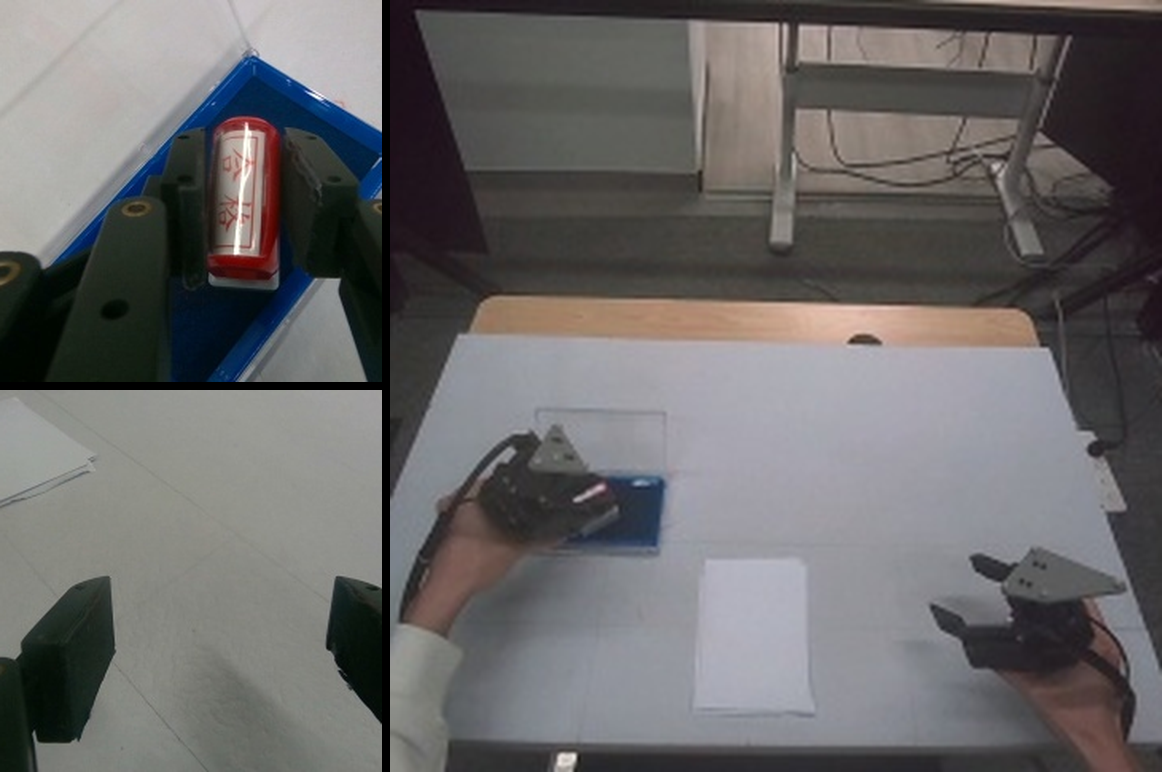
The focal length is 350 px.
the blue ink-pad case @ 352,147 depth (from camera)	13.7cm
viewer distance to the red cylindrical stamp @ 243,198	9.9cm
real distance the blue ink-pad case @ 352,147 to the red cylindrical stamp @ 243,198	6.7cm
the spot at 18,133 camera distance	19.0cm
